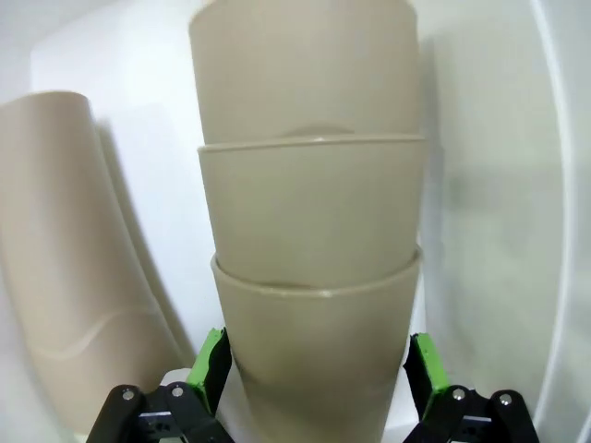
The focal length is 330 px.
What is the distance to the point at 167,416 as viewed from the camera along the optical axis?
3.21 inches

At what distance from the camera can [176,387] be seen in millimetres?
90

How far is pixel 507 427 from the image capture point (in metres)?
0.066

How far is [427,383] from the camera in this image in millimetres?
95

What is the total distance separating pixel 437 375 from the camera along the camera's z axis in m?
0.096
